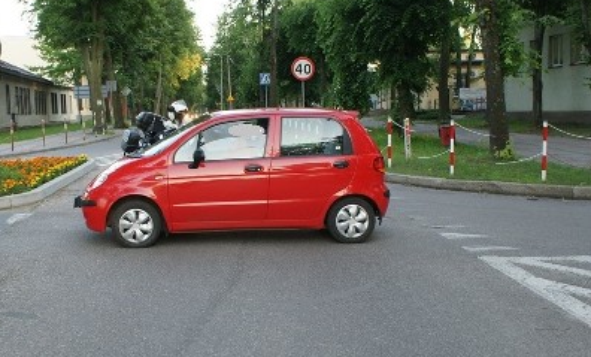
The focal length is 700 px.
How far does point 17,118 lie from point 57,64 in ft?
47.1

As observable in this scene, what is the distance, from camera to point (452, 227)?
961cm

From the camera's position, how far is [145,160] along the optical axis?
818cm

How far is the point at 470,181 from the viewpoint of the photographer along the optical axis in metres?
14.2

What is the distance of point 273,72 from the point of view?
38109 millimetres

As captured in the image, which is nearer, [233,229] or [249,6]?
[233,229]

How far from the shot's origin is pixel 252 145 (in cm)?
840

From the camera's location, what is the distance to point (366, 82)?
26.2 m

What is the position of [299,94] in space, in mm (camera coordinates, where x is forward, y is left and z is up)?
(58931, -262, 6986)

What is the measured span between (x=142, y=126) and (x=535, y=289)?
436 inches

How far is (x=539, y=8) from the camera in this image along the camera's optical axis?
111 ft

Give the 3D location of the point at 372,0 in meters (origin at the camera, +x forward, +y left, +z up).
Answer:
(23.25, -2.48, 5.79)

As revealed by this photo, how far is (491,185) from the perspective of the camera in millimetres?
13888

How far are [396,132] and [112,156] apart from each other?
1115 cm

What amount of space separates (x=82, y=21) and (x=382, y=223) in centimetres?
3379

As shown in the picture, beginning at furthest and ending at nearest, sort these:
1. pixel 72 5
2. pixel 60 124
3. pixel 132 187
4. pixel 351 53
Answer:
pixel 60 124 → pixel 72 5 → pixel 351 53 → pixel 132 187

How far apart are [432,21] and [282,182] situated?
54.8 feet

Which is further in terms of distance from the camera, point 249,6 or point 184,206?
point 249,6

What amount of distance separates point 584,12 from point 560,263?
25105mm

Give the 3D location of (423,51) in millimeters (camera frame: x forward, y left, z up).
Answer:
(24329, -4303, 4306)

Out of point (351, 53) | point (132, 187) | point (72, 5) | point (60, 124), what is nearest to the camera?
point (132, 187)

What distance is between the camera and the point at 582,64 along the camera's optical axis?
3454cm
